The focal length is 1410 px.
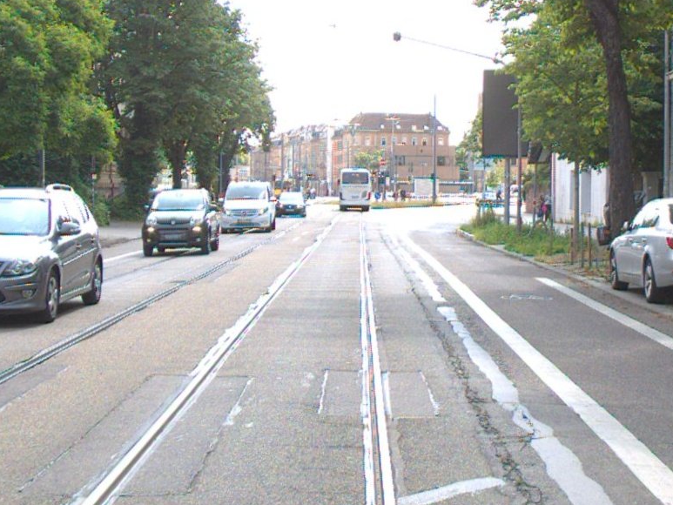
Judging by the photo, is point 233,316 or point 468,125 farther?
point 468,125

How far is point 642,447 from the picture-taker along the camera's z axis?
28.3 ft

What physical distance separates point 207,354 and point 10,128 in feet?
92.2

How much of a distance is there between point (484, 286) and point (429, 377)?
11726mm

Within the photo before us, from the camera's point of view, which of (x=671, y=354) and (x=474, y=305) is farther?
(x=474, y=305)

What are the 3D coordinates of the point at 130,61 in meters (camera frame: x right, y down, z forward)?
(-9.96, -8.80, 67.95)

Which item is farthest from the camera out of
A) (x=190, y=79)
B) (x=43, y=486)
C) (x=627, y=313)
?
(x=190, y=79)

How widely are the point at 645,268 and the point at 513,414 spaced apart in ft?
35.7

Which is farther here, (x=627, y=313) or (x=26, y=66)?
(x=26, y=66)

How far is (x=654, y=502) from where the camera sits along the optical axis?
696 cm

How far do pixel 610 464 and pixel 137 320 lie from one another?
9.43m

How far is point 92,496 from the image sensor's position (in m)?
7.16

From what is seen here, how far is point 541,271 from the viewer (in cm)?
2880

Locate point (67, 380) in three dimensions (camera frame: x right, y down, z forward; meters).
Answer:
(-2.12, 0.97, 11.28)

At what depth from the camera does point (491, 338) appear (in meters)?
15.1

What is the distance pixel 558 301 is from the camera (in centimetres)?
2035

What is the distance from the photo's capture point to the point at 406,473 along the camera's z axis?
304 inches

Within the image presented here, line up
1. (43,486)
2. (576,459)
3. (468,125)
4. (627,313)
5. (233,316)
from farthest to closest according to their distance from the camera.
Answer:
1. (468,125)
2. (627,313)
3. (233,316)
4. (576,459)
5. (43,486)

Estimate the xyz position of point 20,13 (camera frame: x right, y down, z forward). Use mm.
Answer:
(-9151, -6611, 40879)

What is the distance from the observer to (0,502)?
22.4ft

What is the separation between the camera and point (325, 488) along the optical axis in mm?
7243

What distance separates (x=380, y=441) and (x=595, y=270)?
740 inches

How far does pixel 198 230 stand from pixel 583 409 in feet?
83.8
